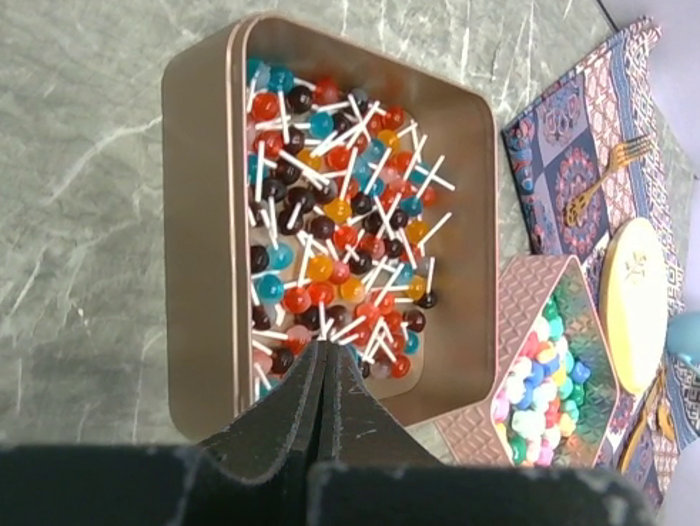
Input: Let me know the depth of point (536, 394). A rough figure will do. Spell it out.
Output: Forty-six centimetres
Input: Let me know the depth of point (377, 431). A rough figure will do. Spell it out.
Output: Nine centimetres
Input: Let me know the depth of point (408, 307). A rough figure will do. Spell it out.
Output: Thirty-six centimetres
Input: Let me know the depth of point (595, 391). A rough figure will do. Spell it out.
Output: Fifty-two centimetres
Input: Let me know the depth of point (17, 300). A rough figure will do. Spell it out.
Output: Twenty-one centimetres
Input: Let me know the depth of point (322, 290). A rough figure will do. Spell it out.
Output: Thirty centimetres
